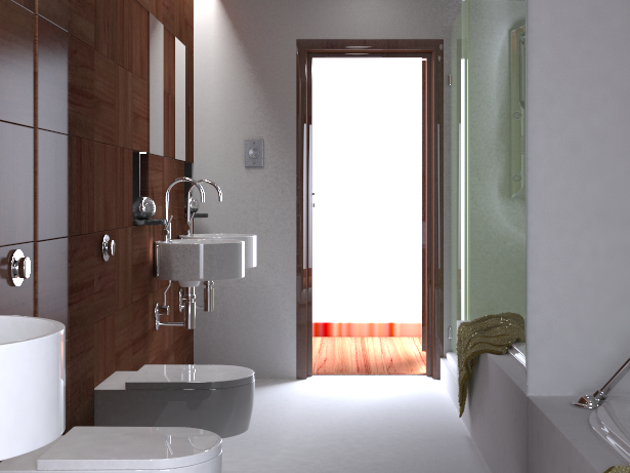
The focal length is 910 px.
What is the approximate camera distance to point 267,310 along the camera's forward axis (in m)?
2.86

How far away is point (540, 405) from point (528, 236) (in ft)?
1.71

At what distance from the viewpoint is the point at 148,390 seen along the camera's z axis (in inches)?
114

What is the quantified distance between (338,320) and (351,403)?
263 millimetres

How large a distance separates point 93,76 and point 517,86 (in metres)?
1.33

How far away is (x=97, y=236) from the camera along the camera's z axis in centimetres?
287

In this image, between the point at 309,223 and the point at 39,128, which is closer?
the point at 39,128

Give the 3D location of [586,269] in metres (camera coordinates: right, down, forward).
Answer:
(0.86, 0.10, 2.85)

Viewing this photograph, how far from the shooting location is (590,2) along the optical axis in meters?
2.81

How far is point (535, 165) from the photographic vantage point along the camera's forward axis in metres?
2.84

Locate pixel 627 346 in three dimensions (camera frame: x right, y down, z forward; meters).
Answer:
(0.99, 0.35, 2.86)

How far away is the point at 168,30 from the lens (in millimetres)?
2832

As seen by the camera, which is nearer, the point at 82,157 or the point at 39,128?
the point at 39,128

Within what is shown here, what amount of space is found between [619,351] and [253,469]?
3.97ft

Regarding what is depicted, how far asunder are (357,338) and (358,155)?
0.57 m

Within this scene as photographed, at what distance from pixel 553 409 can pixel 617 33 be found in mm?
1183

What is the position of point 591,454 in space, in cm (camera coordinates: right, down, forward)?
(68, 53, 223)

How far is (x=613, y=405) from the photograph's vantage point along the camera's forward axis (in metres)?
2.59

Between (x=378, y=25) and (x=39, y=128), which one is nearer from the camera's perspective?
(x=39, y=128)

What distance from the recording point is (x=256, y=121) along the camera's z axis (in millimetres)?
2838

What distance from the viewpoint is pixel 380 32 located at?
281cm
